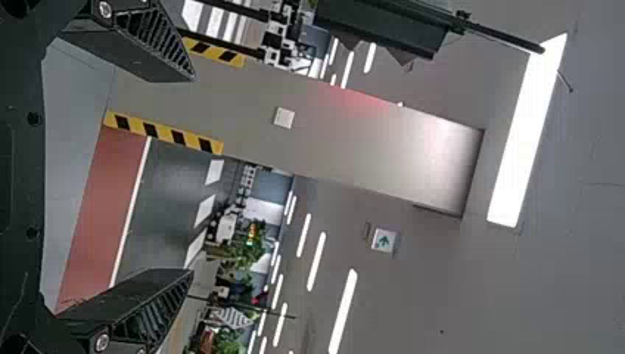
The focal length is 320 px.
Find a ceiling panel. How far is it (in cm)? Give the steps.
Location: (526, 139)
Edge pixels: (500, 223), (550, 39)
Apparent size = √((550 - 500)² + (223 - 39)²) = 191 px
Actual size ≈ 120.1 cm
Distance = focal length × actual size / apparent size = 320 × 120.1 / 191 = 201.2 cm
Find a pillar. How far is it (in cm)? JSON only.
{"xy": [295, 129], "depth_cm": 220.9}
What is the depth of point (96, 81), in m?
1.838
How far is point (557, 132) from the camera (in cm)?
178.3
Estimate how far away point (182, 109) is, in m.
2.096
